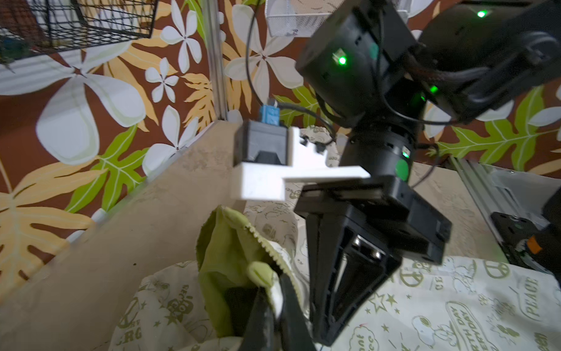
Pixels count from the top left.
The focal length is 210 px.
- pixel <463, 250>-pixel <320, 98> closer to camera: pixel <320, 98>
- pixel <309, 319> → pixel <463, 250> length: 39 cm
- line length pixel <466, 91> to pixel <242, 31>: 60 cm
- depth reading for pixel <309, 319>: 15 cm
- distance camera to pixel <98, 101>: 35 cm
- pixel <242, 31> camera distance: 57 cm
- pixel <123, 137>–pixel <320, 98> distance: 42 cm
